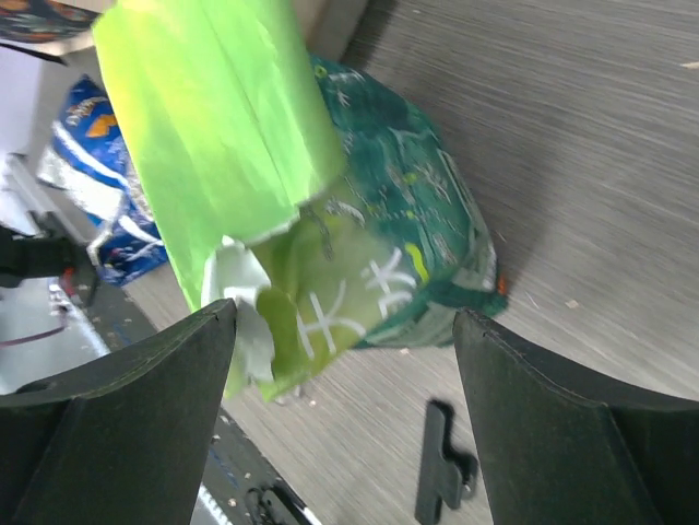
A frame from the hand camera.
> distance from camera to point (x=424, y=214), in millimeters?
200 mm
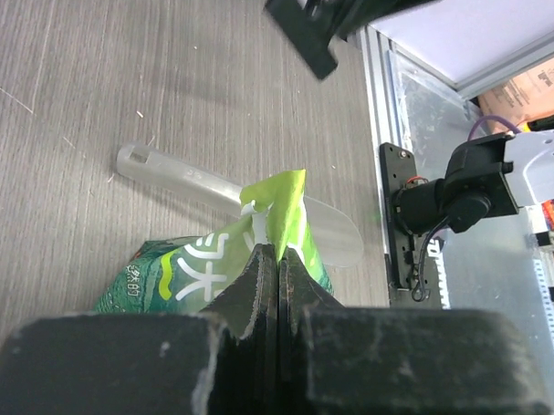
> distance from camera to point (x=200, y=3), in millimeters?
377 mm
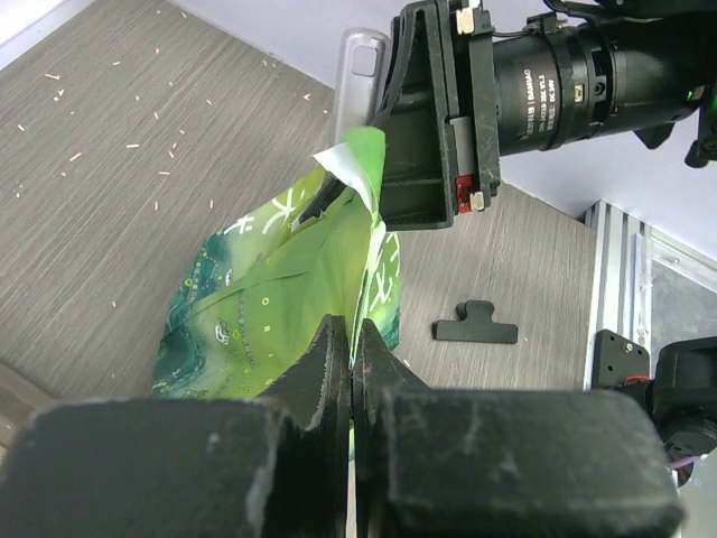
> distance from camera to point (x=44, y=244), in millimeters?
385 mm
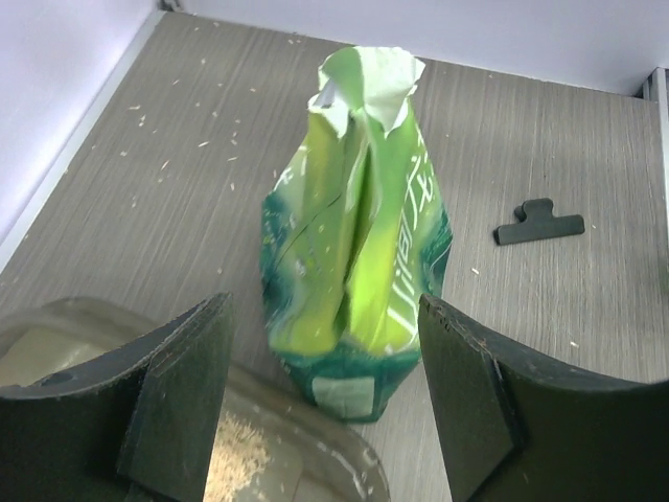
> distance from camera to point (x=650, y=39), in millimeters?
527 mm
